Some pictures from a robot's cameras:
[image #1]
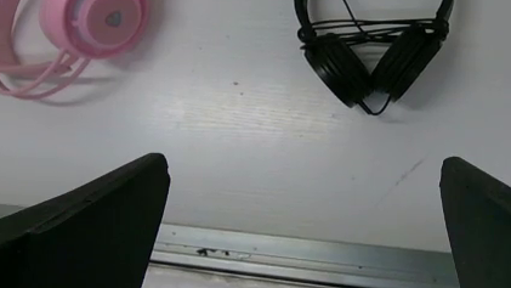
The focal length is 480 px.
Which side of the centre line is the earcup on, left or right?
right
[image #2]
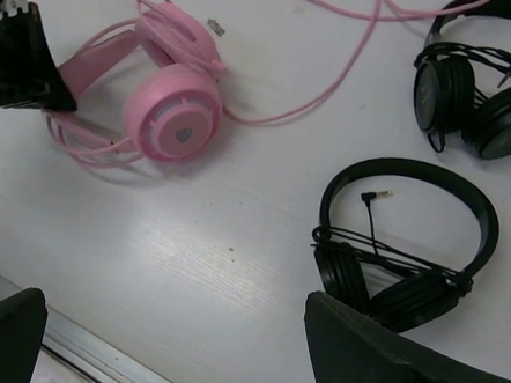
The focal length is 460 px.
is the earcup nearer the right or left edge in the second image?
left
